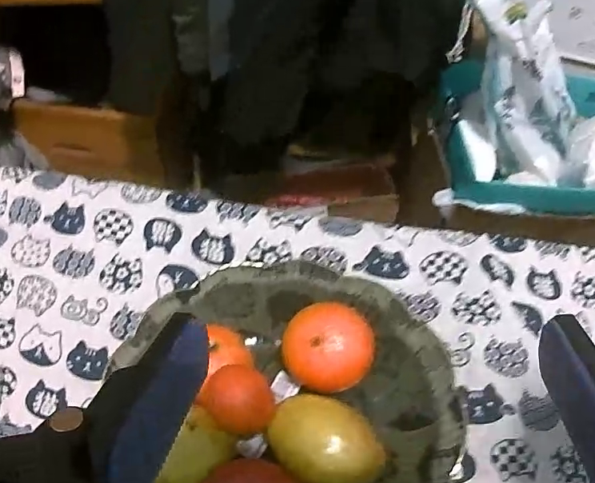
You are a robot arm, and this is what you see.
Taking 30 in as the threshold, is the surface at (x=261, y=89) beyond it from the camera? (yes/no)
no
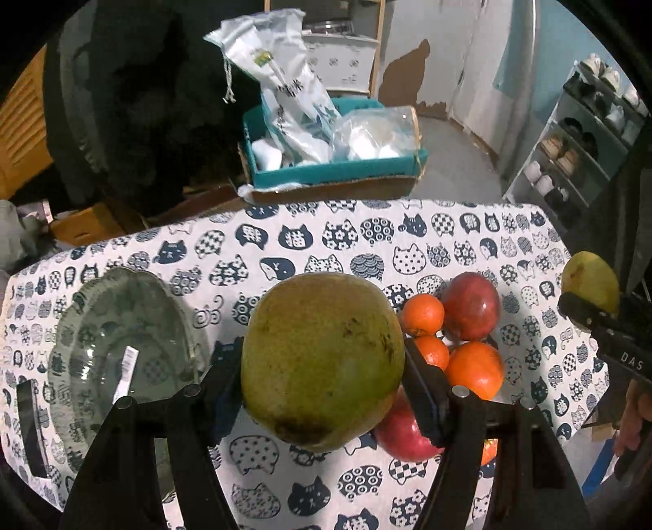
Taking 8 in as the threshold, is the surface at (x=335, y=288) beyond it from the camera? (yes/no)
no
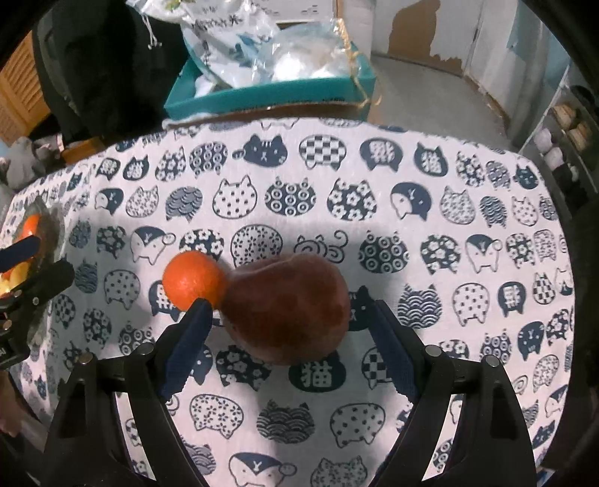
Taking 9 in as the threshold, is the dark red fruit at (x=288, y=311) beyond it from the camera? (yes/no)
no
